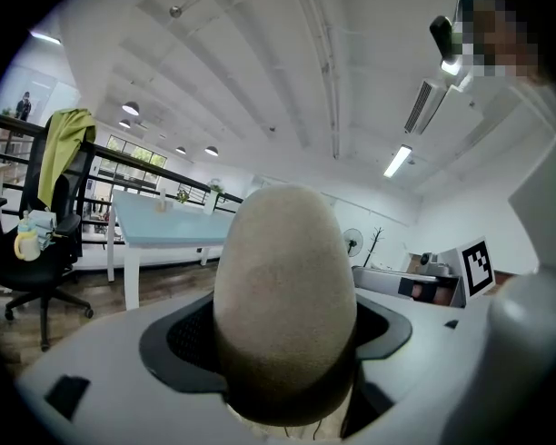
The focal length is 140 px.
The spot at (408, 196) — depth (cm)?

310.5 cm.

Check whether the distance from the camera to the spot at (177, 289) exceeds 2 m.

No.

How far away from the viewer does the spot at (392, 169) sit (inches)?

90.3 in.

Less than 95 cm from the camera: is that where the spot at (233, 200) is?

No.

